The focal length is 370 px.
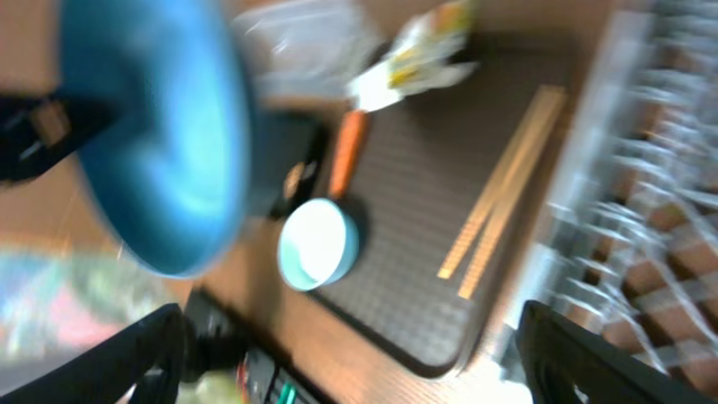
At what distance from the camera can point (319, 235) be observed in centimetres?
53.8

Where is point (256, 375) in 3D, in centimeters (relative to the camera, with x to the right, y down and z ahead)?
(-14.7, 25.9, 53.6)

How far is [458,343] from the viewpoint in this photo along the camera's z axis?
0.385m

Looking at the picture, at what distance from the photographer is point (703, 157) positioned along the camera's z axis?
0.290m

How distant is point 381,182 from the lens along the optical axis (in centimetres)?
50.2

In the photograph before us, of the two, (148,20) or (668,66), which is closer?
(148,20)

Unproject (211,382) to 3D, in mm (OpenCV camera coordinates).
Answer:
(-225, 285, 565)

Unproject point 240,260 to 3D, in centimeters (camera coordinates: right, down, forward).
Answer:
(-21.2, 11.2, 67.0)

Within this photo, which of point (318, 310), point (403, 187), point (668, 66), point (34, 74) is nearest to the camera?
point (668, 66)

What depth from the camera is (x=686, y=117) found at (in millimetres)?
302

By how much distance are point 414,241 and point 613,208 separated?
0.207 meters

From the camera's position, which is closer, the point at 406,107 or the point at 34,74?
the point at 406,107

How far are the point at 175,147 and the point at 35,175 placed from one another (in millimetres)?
91

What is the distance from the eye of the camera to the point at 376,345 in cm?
43.8

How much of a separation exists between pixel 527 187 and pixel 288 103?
46.9 cm

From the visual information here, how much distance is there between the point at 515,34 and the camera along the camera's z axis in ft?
1.414

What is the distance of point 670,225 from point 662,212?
0.011 metres

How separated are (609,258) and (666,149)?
10.3cm

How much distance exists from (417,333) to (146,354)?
0.376 meters

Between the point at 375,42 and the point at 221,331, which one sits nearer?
the point at 375,42

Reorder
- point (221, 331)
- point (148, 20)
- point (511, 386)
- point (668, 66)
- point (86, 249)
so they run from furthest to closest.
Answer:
point (86, 249) > point (221, 331) > point (668, 66) > point (148, 20) > point (511, 386)

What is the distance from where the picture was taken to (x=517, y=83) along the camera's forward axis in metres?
0.413

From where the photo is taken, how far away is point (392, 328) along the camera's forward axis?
43.8 cm
